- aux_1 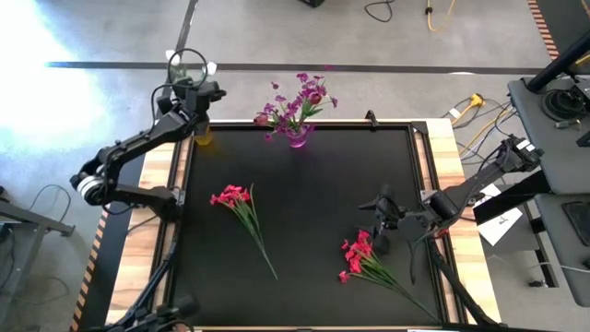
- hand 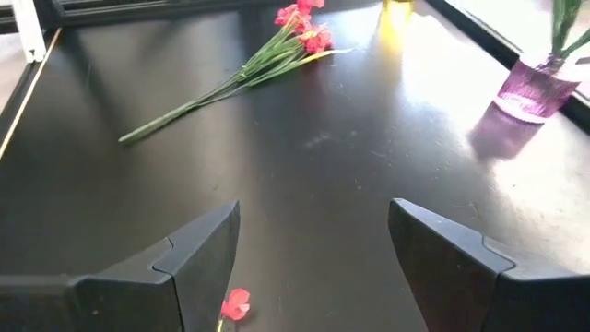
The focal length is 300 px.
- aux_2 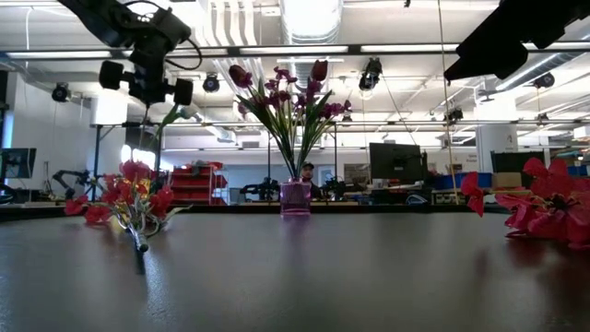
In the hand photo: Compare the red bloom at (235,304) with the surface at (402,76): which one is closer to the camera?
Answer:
the red bloom at (235,304)
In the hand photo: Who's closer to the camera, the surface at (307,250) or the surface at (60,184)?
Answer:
the surface at (307,250)
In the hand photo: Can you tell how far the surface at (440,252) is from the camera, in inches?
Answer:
3.1 in
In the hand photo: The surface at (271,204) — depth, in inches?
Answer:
12.0 in
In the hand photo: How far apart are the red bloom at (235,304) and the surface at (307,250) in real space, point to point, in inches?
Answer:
3.0 in
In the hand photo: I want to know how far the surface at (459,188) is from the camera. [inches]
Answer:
12.5 in
